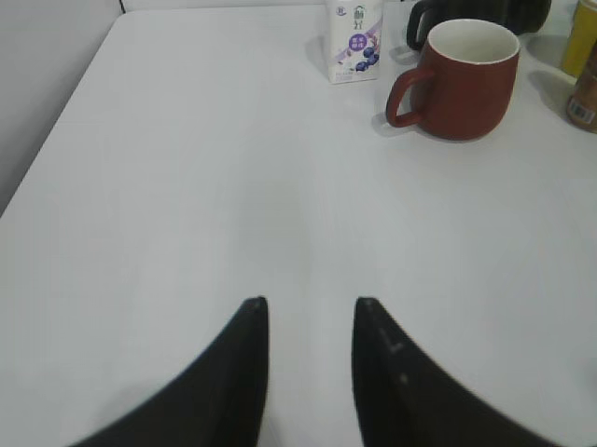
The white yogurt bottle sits 409 millimetres from the gripper's fingertips.
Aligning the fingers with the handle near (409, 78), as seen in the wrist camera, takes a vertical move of 37 millimetres up.
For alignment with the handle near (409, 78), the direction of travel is right.
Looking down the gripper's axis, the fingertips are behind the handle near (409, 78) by 315 millimetres.
